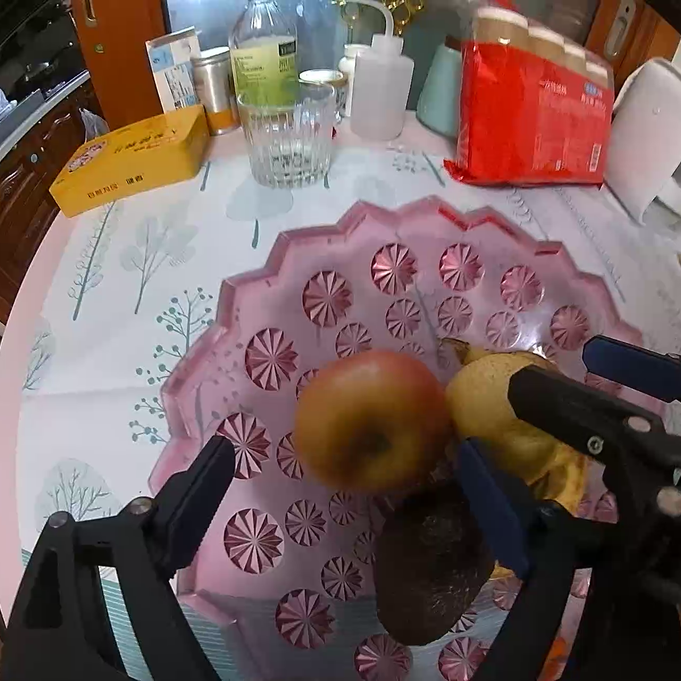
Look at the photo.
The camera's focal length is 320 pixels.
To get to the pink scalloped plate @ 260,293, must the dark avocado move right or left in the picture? left
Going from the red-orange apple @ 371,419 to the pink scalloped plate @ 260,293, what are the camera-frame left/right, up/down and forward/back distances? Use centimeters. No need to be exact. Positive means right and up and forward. [-5, 5, 3]
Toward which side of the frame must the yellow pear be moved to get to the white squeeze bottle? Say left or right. left
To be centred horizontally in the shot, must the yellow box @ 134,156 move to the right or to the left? right
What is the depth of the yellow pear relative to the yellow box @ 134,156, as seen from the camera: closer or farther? closer
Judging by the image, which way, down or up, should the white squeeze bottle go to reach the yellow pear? down
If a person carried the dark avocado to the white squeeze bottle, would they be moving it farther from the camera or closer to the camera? farther
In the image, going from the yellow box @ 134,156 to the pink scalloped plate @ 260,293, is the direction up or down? down
